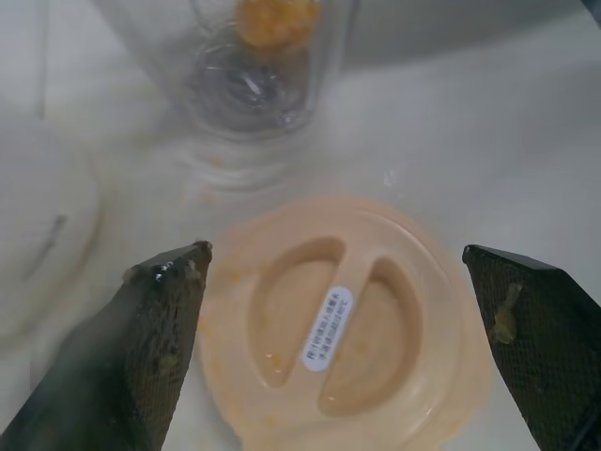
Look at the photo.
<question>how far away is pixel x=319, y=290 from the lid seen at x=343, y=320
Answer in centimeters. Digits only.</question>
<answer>1.9</answer>
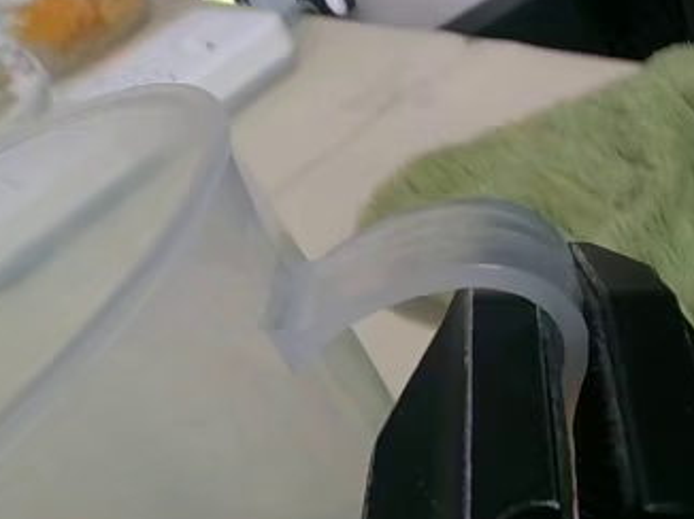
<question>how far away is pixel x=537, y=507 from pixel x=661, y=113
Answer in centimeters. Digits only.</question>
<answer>16.6</answer>
